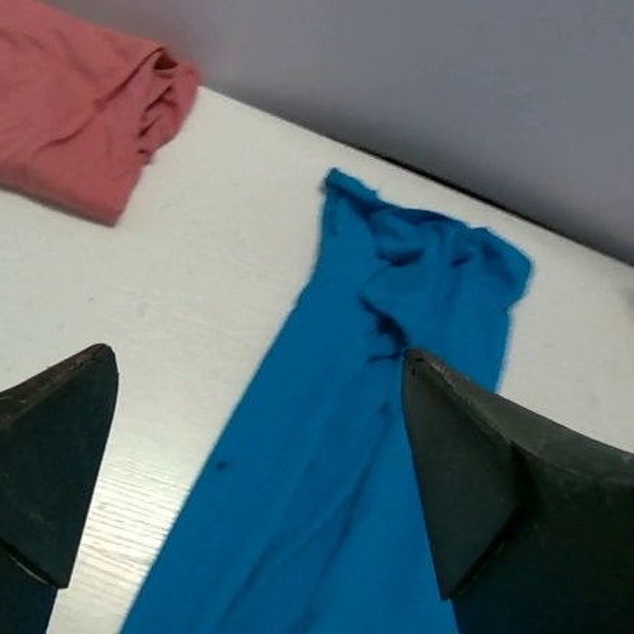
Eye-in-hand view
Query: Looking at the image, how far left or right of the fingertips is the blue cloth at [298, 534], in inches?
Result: 0.8 right
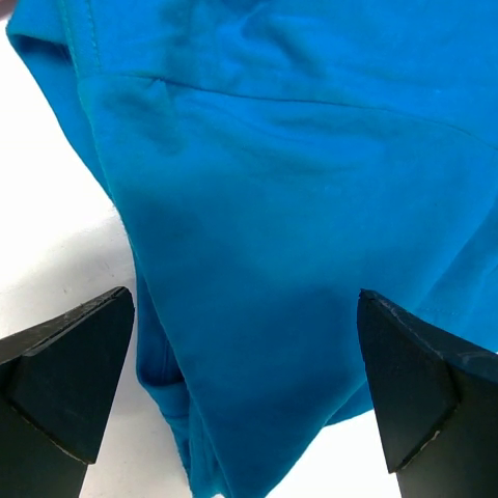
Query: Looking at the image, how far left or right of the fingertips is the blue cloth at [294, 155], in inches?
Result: 0.8 right
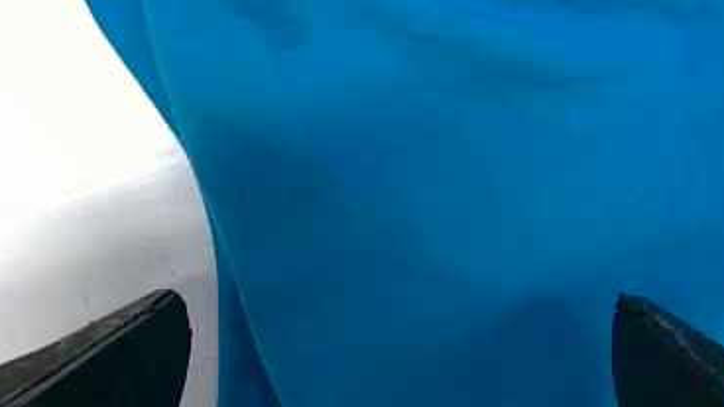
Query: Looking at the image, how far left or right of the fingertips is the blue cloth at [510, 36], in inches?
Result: 0.9 right
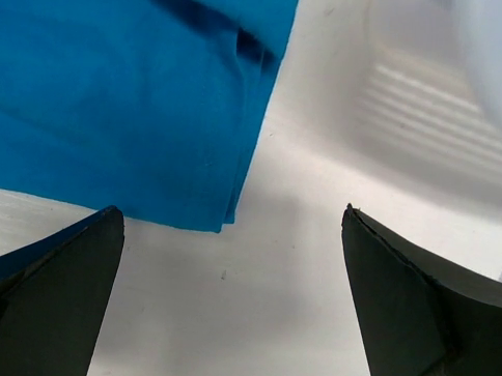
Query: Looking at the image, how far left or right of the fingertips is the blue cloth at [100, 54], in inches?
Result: 2.1 left
